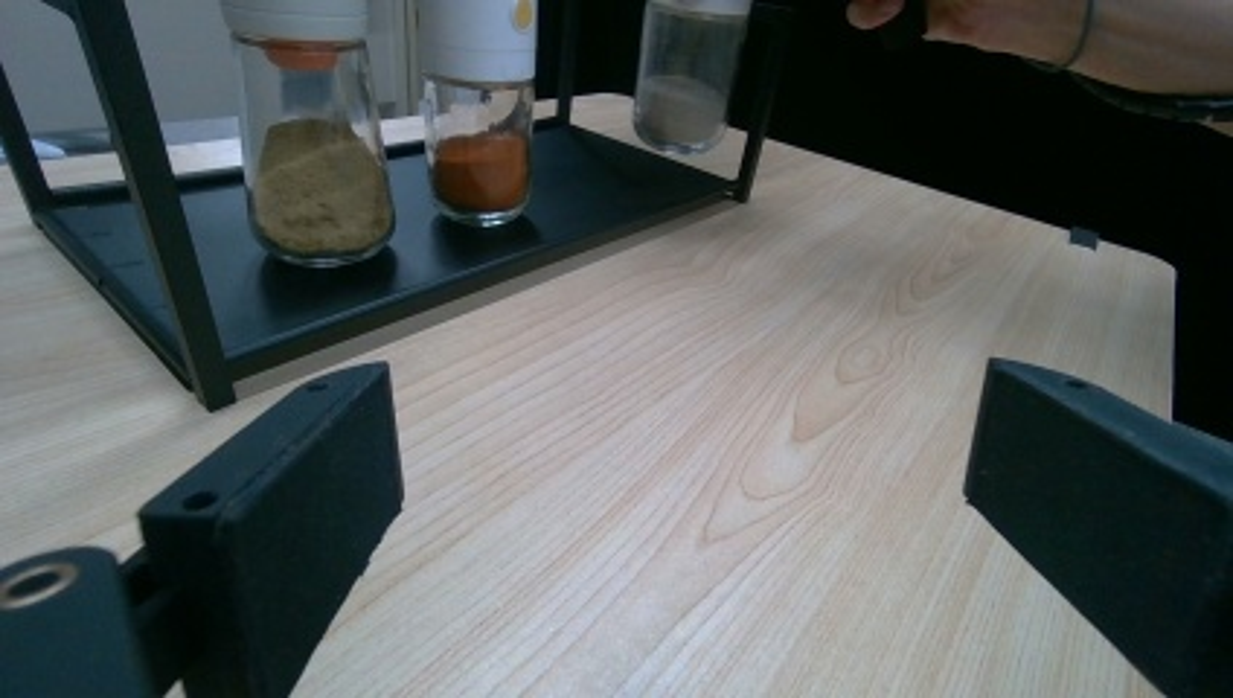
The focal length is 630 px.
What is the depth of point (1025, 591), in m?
0.234
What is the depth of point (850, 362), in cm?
35.2
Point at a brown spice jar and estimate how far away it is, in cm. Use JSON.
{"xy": [481, 167], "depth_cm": 39.1}
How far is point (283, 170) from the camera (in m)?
0.315
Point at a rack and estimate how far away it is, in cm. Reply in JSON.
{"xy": [161, 263], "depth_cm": 22.6}
